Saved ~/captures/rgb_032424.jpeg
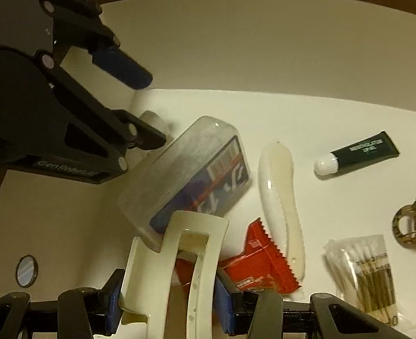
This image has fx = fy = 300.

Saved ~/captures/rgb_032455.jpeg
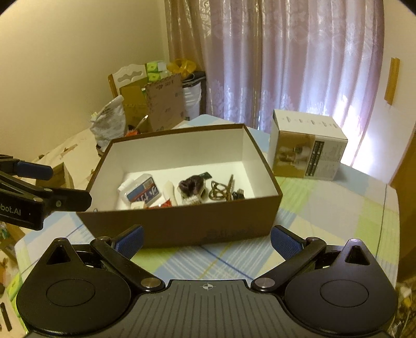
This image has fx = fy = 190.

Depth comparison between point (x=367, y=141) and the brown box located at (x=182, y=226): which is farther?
point (x=367, y=141)

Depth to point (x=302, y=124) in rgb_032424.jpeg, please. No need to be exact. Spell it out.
twenty-four centimetres

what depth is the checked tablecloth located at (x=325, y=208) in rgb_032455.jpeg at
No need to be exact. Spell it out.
thirty-seven centimetres

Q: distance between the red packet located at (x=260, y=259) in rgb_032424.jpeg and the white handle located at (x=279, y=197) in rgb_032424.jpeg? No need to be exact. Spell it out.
five centimetres

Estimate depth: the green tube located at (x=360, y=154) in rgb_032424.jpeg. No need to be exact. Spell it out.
twenty-one centimetres

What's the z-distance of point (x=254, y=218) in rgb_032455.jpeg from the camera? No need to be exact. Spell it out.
thirty centimetres

